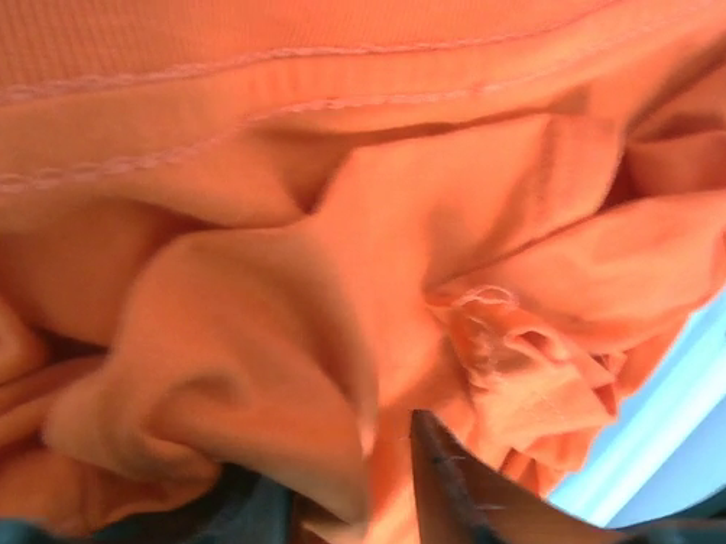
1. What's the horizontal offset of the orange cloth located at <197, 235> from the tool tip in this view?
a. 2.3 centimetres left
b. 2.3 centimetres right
a
